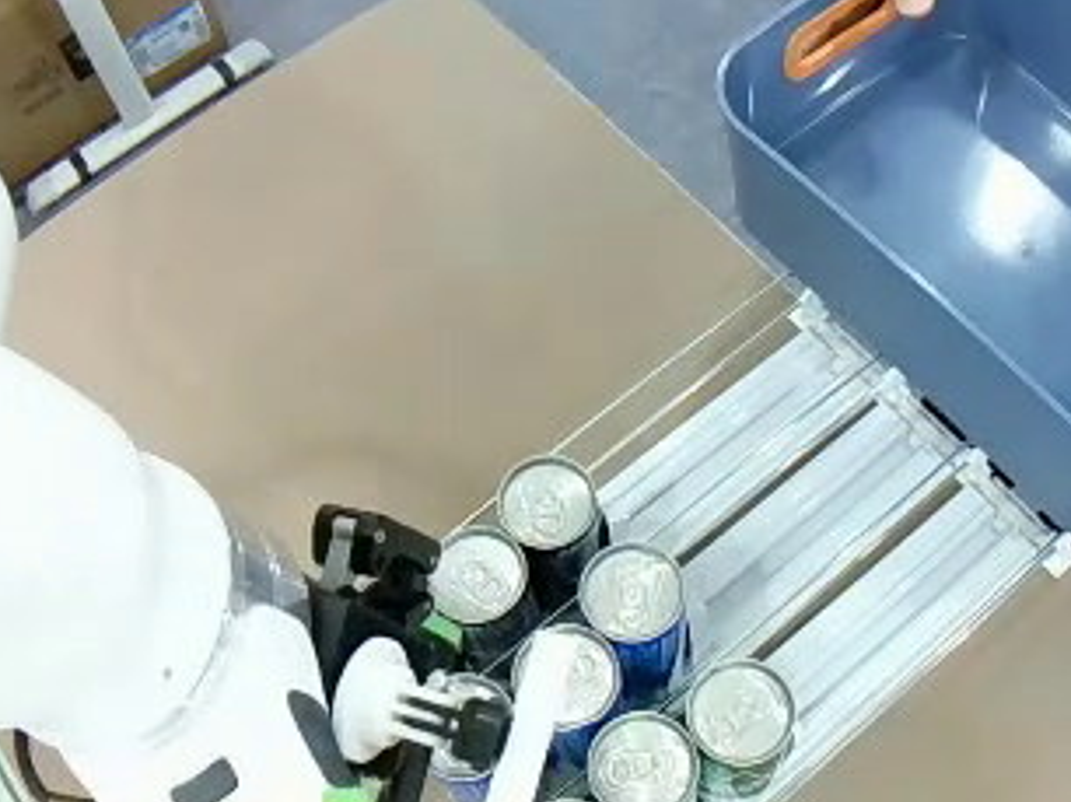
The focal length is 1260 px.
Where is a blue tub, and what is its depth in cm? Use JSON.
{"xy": [1013, 180], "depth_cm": 63.1}
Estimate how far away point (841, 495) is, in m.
0.775
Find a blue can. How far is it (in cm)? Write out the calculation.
Pixel: (631, 583)
Edges: (591, 630), (685, 618)
Size in the image = √((685 − 591)² + (630 − 618)²) = 95 px
Actual size ≈ 4.5 cm
Depth = focal length × actual size ÷ size in the image = 1260 × 4.5 ÷ 95 = 59.7 cm
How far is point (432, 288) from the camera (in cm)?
83.7
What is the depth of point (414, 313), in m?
0.829
